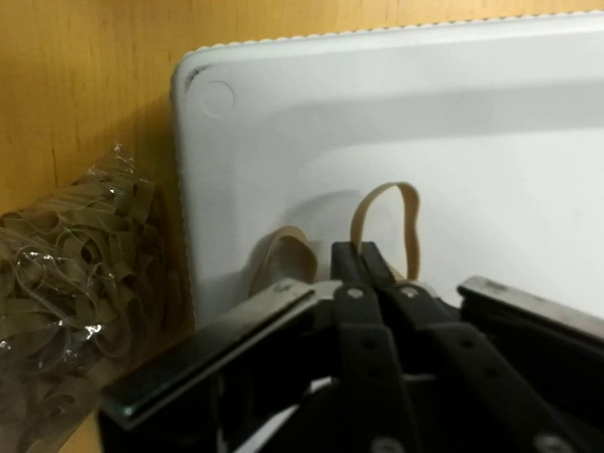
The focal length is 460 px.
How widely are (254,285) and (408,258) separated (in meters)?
0.068

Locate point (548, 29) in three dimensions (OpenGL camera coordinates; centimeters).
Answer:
(9.0, 7.2, -17.5)

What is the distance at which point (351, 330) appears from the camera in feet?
0.337

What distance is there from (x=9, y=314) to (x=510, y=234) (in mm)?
229

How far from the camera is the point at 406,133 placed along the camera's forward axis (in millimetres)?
187

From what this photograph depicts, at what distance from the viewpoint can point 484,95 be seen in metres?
0.182

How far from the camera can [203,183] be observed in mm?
189

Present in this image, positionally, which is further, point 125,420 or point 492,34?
point 492,34

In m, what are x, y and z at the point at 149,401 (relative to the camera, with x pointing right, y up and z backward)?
(-0.028, -0.032, -0.082)

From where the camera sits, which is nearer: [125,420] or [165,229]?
[125,420]

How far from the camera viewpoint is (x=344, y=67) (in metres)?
0.177

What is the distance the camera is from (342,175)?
19.2cm

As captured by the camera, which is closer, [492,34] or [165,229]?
[492,34]

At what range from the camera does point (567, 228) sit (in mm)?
201

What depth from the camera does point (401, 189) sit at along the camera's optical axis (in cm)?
19.4

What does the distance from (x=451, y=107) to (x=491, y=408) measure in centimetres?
13.4

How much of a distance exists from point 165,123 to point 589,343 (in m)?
0.303
